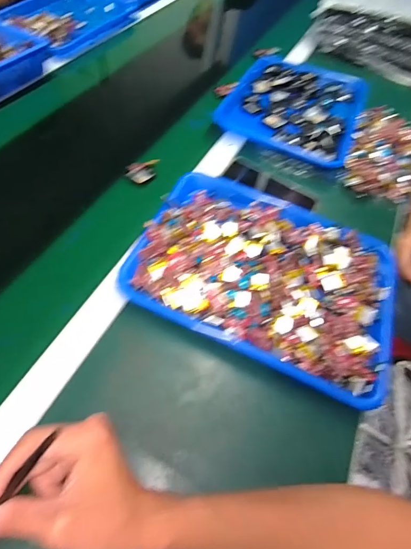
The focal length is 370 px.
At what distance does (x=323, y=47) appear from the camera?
2.974 feet

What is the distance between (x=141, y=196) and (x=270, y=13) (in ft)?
5.295

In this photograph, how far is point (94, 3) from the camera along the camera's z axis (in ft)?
2.893

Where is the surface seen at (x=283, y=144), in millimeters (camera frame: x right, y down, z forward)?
(139, -232, 641)

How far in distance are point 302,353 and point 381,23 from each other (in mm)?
898

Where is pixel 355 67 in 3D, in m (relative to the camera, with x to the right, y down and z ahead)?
(0.389, -0.535, 0.917)

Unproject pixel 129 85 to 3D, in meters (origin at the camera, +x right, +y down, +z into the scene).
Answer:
(-0.191, -0.478, 0.873)

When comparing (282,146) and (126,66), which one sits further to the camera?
(126,66)

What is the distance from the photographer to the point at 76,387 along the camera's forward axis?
1.381 feet

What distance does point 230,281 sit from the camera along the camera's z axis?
1.574ft

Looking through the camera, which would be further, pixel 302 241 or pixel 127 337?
pixel 302 241

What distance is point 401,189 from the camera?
0.645 m

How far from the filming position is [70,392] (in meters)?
0.417

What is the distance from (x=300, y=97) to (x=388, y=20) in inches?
15.11

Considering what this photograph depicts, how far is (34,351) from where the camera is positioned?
1.375ft

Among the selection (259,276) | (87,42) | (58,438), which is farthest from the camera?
(87,42)

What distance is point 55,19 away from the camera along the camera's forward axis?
753mm

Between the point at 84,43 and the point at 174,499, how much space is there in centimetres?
87.3

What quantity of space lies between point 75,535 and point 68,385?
158mm

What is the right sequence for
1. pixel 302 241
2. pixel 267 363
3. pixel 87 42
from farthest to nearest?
pixel 87 42 > pixel 302 241 > pixel 267 363

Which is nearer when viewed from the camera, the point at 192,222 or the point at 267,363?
the point at 267,363

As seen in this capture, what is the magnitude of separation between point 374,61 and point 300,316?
81.4cm

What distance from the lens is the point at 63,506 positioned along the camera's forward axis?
291 mm
